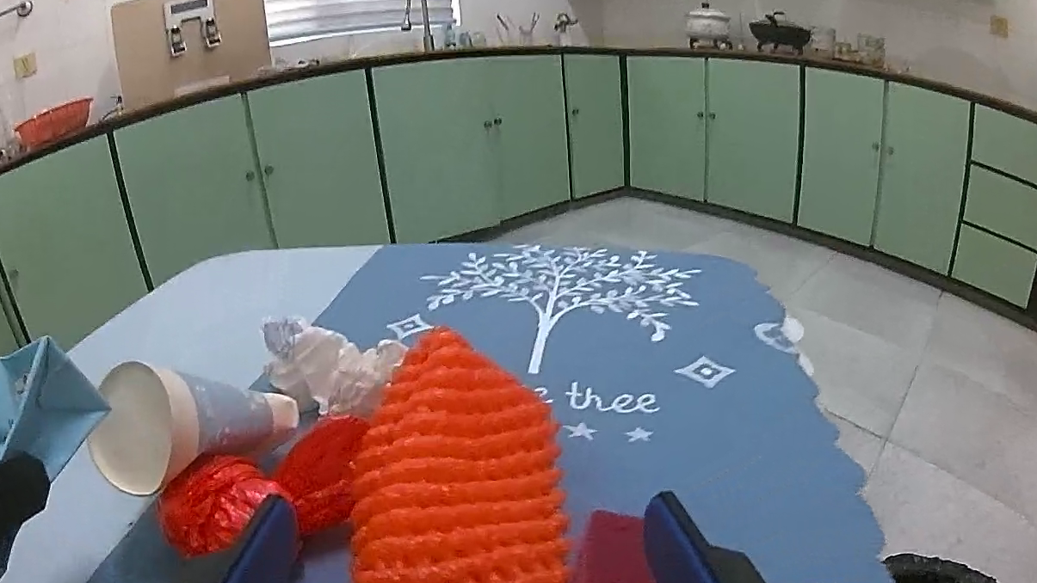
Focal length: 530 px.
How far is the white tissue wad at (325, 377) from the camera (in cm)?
27.2
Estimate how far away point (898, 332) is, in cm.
117.7
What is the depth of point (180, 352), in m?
0.360
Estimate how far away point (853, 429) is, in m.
0.893
